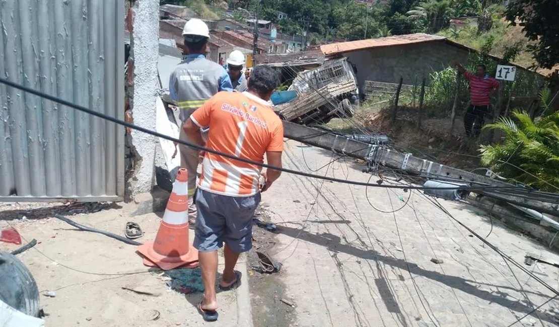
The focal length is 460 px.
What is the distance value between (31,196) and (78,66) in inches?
56.3

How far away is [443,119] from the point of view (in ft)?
45.0

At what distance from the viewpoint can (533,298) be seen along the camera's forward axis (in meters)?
4.80

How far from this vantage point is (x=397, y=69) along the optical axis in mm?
19656

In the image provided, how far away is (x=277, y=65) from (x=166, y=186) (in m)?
17.0

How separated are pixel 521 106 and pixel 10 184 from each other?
35.2 ft

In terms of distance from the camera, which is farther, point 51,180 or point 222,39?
point 222,39

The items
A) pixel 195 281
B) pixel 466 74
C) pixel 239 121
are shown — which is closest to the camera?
pixel 239 121

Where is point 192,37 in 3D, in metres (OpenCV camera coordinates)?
(-0.90, -1.30, 4.74)

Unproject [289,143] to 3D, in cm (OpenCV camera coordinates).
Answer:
(29, -57, 1298)

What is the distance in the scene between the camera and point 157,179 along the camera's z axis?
18.7ft

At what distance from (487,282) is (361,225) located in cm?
184

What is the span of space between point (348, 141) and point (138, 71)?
2.50 m

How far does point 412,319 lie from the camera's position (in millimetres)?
4172

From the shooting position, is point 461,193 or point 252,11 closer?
point 461,193

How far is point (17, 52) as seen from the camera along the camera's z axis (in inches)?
173

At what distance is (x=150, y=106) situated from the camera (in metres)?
5.38

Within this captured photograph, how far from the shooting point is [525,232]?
23.1 feet

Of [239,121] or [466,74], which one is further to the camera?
[466,74]

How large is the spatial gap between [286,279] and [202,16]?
2615 inches

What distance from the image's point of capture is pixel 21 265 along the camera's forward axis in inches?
117

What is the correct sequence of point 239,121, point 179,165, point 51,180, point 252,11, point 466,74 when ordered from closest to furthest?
point 239,121 < point 51,180 < point 179,165 < point 466,74 < point 252,11

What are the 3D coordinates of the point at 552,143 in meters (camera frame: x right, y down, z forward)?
(4.21, -0.31, 7.11)
